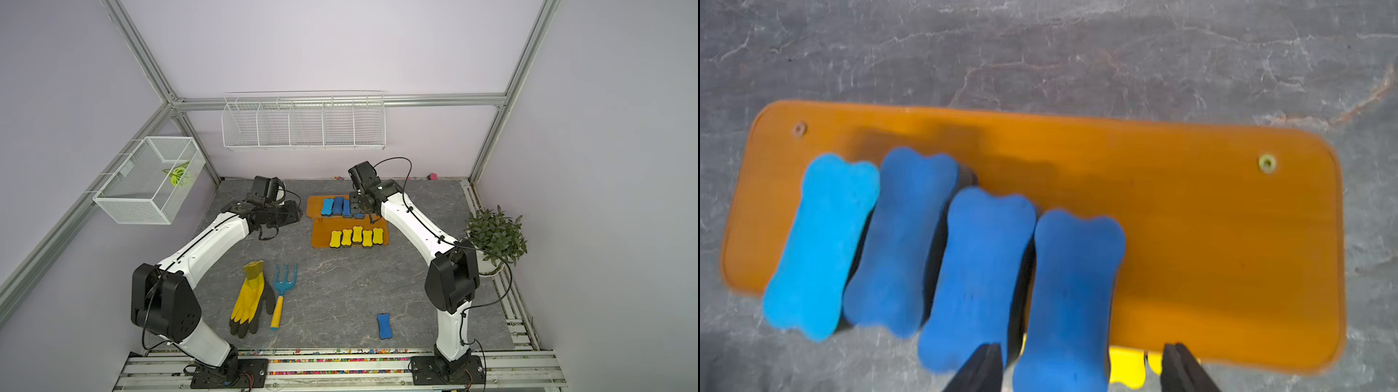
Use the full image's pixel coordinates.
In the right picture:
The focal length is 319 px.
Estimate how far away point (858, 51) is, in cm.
34.6
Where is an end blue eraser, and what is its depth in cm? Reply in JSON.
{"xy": [1069, 310], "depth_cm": 12.2}
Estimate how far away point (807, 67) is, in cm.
34.9
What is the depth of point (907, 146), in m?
0.163
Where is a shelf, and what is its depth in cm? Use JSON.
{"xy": [1212, 227], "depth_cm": 14.2}
